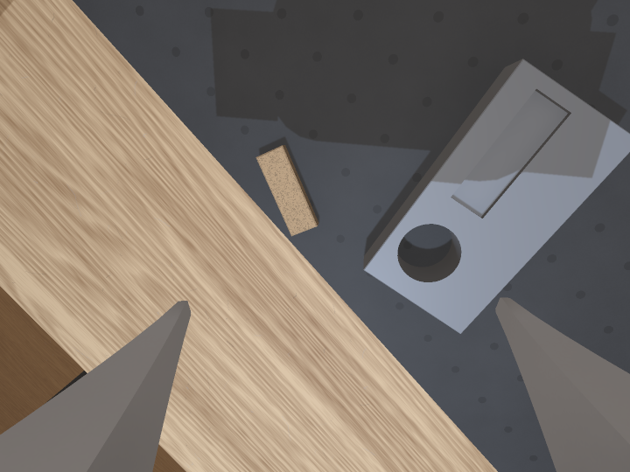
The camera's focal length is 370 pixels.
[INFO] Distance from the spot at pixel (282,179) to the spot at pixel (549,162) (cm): 14.3
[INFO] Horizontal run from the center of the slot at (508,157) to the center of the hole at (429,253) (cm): 6.4
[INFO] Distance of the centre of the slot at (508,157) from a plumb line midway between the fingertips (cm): 9.0
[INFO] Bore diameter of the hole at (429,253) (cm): 3.5
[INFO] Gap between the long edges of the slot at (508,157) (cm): 2.1
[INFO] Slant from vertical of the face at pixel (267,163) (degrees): 90
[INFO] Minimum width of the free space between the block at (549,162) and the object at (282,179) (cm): 3.6
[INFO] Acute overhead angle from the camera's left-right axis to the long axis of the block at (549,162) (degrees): 57
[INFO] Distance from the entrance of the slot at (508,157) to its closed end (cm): 0.3
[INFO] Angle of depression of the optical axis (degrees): 72
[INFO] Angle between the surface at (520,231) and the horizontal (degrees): 0
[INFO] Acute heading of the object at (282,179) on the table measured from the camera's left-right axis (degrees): 67
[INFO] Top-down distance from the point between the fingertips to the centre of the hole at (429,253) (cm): 4.3
